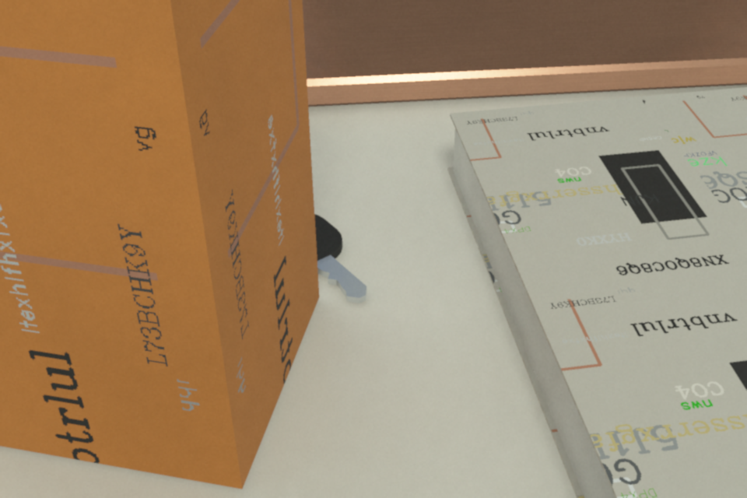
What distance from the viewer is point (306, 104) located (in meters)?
0.241

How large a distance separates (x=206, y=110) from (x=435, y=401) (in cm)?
11.1

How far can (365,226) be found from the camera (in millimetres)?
312

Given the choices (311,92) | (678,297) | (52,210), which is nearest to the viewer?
(52,210)

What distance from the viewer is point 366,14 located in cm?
41.1

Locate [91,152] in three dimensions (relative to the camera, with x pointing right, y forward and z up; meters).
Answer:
(-0.052, 0.175, 0.018)

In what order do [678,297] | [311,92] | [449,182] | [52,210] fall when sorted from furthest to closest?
[311,92], [449,182], [678,297], [52,210]

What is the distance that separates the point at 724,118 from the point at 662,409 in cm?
13.8

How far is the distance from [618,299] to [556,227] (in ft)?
0.108

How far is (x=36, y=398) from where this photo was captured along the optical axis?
0.736ft

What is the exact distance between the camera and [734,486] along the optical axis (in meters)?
0.201

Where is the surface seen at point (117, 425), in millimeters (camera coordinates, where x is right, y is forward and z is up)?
(-60, 224, -41)

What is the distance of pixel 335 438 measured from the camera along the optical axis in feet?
0.793

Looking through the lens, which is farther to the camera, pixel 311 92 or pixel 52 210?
pixel 311 92

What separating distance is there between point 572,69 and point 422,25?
0.069 meters

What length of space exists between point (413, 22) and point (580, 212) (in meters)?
0.157

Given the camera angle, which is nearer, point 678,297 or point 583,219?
point 678,297

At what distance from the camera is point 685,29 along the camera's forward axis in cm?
39.6

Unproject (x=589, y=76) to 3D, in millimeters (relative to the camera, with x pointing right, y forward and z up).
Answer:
(84, 373, 67)

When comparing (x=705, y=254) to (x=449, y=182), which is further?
(x=449, y=182)

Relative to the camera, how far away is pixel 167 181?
176 millimetres

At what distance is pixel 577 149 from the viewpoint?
0.305 metres
